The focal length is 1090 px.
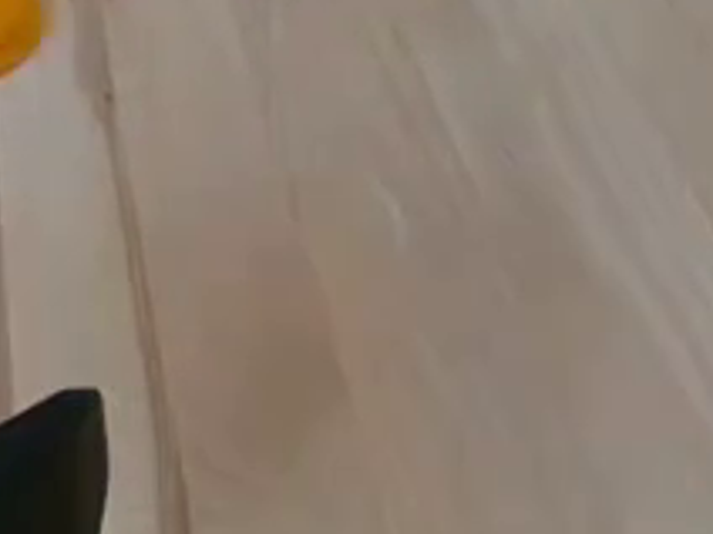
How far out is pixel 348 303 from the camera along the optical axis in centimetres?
27.5

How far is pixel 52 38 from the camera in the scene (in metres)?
0.379

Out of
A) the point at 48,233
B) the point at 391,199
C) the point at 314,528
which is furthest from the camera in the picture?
the point at 48,233

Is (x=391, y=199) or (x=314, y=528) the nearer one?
(x=314, y=528)

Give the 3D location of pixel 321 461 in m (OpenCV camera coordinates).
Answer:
(-0.009, 0.046, 0.256)

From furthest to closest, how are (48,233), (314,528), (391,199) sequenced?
(48,233), (391,199), (314,528)

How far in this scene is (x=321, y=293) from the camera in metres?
0.280

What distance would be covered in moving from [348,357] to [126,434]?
0.064m

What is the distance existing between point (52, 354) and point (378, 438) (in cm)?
10.7

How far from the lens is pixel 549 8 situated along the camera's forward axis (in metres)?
0.296

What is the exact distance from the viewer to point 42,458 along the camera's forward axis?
0.286ft

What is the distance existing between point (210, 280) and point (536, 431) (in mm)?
103

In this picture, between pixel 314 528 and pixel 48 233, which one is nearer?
pixel 314 528

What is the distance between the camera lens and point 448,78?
0.977 ft

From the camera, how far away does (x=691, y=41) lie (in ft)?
0.895

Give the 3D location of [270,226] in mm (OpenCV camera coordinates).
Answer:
(-24, -11, 297)

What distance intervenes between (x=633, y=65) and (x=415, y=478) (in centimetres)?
11.8

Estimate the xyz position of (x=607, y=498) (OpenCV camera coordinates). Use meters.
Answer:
(0.051, 0.048, 0.227)

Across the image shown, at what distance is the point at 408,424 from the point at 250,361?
0.048 metres

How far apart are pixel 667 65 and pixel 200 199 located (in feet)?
0.435

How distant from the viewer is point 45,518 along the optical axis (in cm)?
8.7

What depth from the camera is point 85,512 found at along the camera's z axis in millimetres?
98
